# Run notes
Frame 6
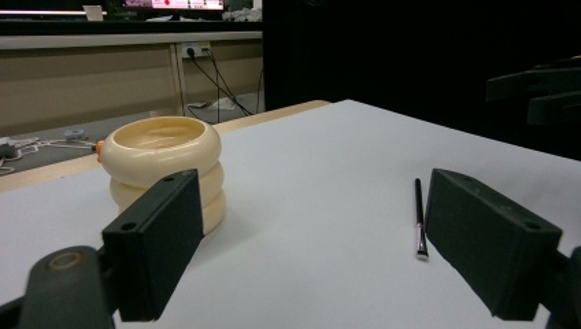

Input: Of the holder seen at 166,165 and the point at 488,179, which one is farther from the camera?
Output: the point at 488,179
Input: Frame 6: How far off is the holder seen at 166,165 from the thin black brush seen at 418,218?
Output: 263 mm or so.
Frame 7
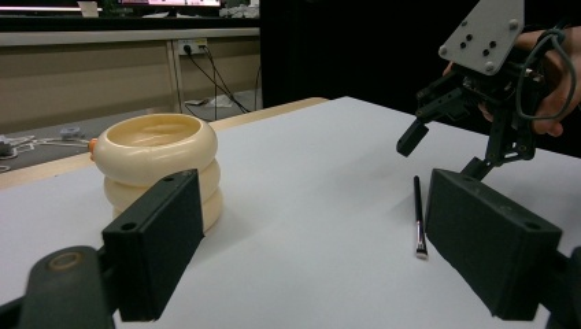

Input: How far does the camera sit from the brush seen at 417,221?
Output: Looks like 315 mm.
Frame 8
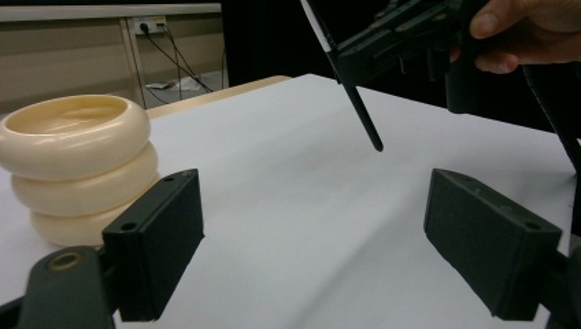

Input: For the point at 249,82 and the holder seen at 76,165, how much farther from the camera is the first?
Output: It's 1332 mm deeper.
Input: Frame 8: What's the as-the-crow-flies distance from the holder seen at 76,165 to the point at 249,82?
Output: Straight line: 1401 mm.
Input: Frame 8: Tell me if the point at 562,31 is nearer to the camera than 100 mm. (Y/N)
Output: N
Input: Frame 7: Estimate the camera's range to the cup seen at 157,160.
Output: I'd estimate 228 mm.
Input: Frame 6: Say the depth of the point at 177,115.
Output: Around 1822 mm.
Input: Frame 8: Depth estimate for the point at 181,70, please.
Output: I'd estimate 1802 mm.
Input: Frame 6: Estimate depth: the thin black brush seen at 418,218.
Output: About 327 mm.
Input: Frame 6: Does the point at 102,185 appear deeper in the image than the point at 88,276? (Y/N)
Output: Y
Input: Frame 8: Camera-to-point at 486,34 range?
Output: It's roughly 184 mm from the lens.
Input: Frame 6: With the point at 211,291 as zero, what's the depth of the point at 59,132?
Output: Around 1896 mm deeper.
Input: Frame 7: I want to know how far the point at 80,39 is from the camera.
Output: Estimated at 1350 mm.
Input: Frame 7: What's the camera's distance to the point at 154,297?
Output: That's 68 mm.
